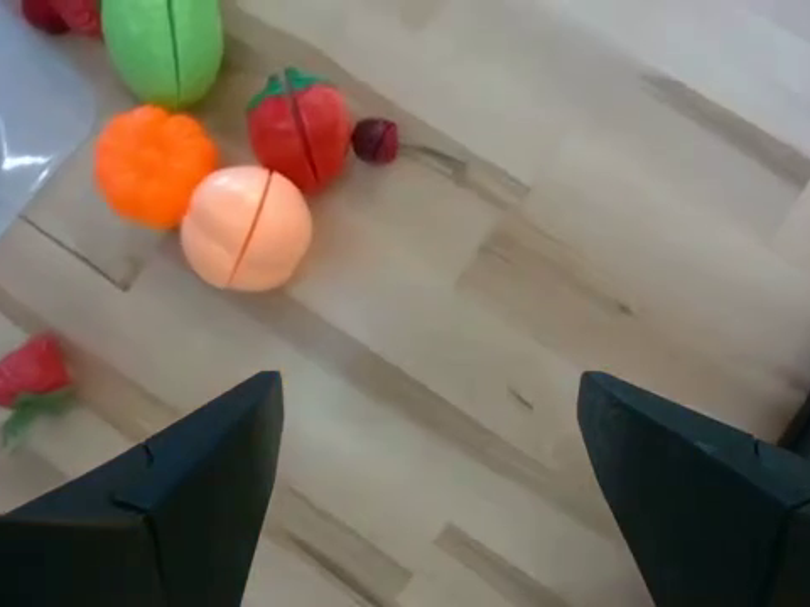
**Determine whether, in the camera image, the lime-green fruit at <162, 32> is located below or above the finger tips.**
Above

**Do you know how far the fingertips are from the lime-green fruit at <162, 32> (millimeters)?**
Approximately 201 mm

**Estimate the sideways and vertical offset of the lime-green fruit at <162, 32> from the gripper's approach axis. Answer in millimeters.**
106 mm left, 81 mm up

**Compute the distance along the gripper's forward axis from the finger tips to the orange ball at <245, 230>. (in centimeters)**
Approximately 10.9 cm

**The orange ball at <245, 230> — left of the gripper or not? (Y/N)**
Y

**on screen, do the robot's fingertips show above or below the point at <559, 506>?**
Above

